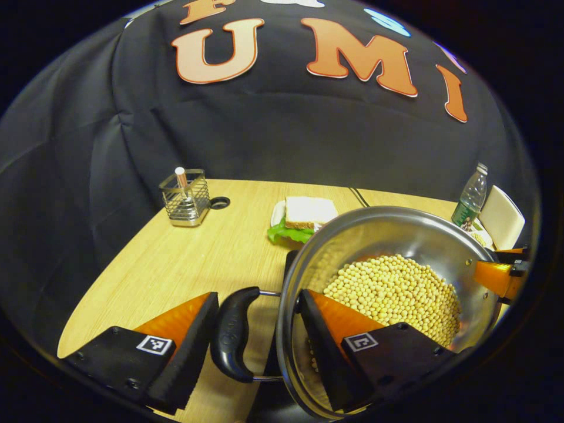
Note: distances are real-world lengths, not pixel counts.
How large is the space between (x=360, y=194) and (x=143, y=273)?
2.152 feet

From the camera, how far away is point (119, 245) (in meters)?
0.492

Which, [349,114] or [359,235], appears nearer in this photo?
[359,235]

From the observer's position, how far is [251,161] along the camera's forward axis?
1.972 feet

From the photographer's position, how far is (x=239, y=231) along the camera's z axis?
417 mm

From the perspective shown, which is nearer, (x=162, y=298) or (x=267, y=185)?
(x=162, y=298)

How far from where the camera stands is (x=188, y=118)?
0.488 meters

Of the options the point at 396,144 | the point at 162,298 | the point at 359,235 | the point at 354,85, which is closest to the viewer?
the point at 359,235

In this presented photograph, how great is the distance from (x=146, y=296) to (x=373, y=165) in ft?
2.411

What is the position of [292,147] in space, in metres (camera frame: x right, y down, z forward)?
(0.039, -0.225, 0.558)

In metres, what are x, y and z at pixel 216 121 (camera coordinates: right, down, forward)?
(-0.194, -0.323, 0.504)

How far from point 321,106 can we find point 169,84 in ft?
1.576

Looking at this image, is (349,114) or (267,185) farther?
(267,185)

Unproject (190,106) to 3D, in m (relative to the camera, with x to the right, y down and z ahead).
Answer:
(-0.271, -0.384, 0.455)

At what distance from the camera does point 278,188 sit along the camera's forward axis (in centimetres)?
59.2

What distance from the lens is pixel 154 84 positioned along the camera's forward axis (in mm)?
372

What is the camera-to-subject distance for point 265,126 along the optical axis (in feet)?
1.689

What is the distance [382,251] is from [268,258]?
0.701 ft

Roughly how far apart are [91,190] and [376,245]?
0.753m

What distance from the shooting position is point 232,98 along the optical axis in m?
0.449

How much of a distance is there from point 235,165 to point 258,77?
0.349 metres

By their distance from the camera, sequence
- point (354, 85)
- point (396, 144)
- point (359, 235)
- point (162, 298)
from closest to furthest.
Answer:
1. point (359, 235)
2. point (162, 298)
3. point (354, 85)
4. point (396, 144)

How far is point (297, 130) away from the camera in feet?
1.702
